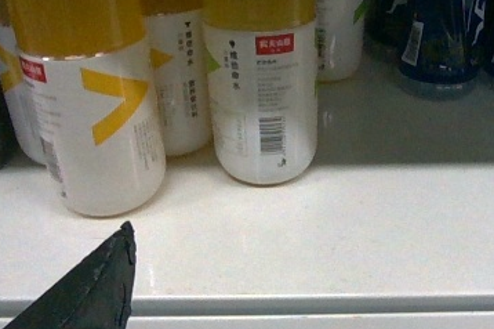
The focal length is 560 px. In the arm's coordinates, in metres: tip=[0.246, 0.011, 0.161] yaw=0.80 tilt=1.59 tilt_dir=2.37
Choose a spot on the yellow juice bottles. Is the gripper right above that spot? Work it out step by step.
Yellow juice bottles: pixel (257, 10)
Where the gripper would land: below the image
Error right in the image: about -0.037 m
Error up in the image: about 0.208 m
Image right, in the arm's axes = (cos(yaw), sin(yaw)) = (cos(0.80), sin(0.80)) = (0.697, 0.717)
Image up, in the arm's axes = (-sin(yaw), cos(yaw)) = (-0.717, 0.697)
Move = error right * image right + error up * image up = -0.037 * (0.697, 0.717) + 0.208 * (-0.717, 0.697) = (-0.175, 0.118) m
Target = tip + move = (0.246, 0.011) + (-0.175, 0.118) = (0.071, 0.129) m
Distance to move = sqrt((-0.175)^2 + 0.118^2) = 0.211 m
Lined up (within 0.02 m)? 0.211 >= 0.02, so no
